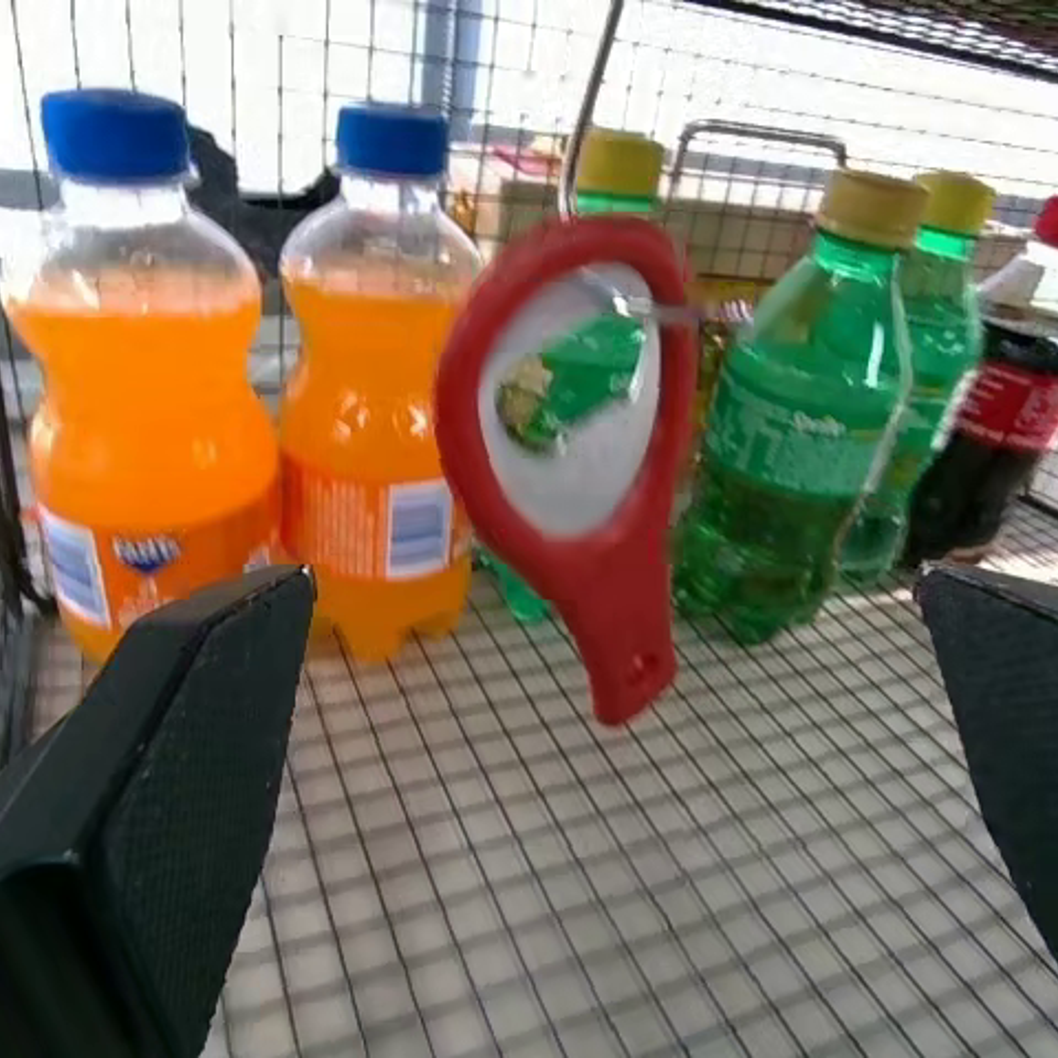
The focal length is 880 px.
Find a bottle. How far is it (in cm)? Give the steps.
Location: (133, 303)
Edges: (46, 381), (247, 349)
Apparent span = √((247 − 46)² + (381 − 349)²) = 204 px
Real span ≈ 5.0 cm
Distance = focal length × real span ÷ apparent span = 880 × 5.0 ÷ 204 = 21.6 cm
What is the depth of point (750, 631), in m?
0.36
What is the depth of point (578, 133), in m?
0.29
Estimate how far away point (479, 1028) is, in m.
0.21
